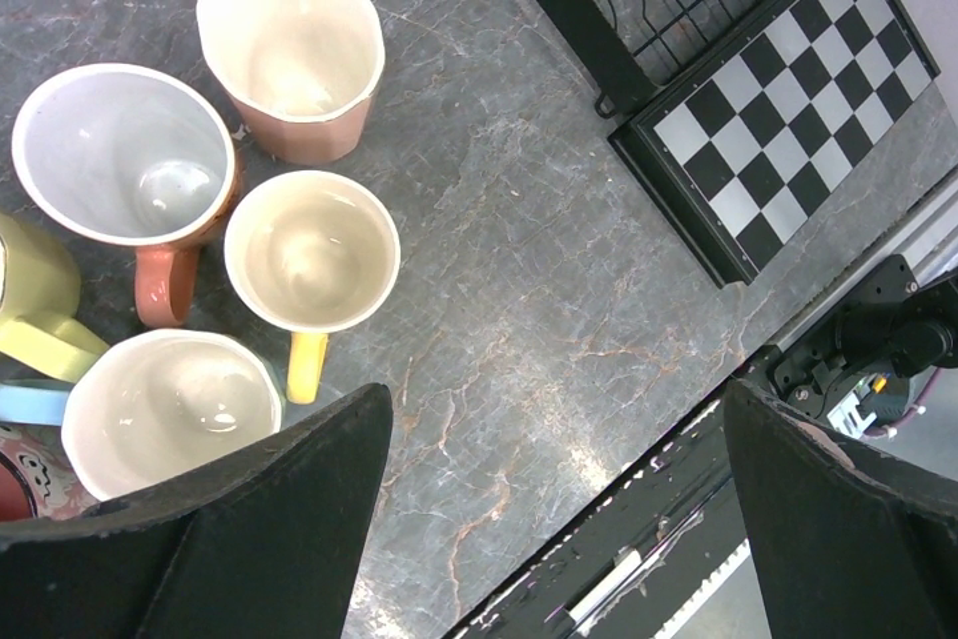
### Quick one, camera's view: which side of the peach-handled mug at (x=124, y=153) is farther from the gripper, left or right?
Left

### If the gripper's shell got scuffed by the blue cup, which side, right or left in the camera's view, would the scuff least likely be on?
Right

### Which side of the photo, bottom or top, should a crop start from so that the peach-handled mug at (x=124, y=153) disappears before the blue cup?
Top

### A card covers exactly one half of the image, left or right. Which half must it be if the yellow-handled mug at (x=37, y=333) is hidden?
Left

